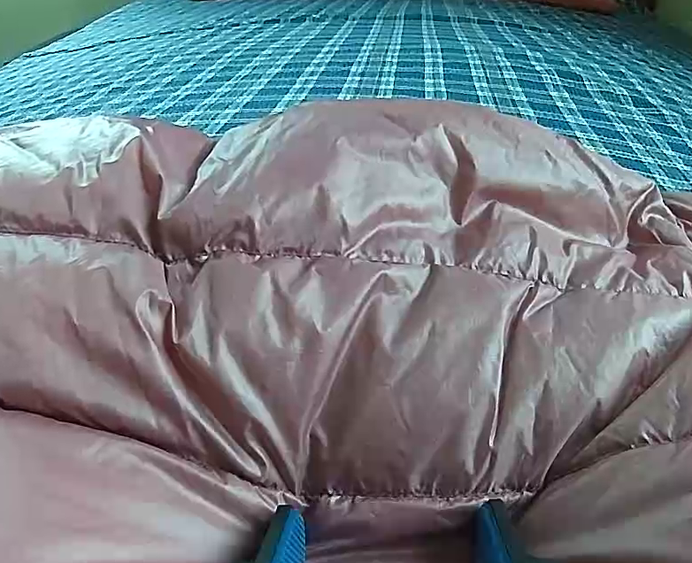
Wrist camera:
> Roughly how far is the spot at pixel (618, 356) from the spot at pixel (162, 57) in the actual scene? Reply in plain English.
Straight-line distance, the spot at pixel (618, 356) to the spot at pixel (162, 57): 0.622 m.
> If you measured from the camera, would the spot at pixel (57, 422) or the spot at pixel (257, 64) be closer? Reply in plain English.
Between the spot at pixel (57, 422) and the spot at pixel (257, 64), the one that comes first in depth is the spot at pixel (57, 422).
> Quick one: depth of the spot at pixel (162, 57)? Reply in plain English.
The camera depth at the spot at pixel (162, 57) is 0.591 m.
